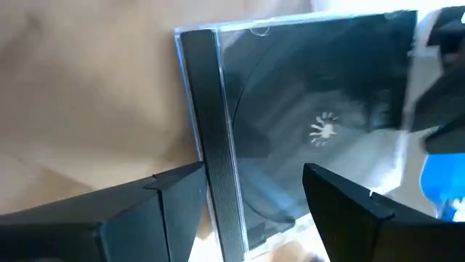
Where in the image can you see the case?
(312, 124)
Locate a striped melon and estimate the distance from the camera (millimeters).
I can't answer that: there isn't a striped melon in the photo.
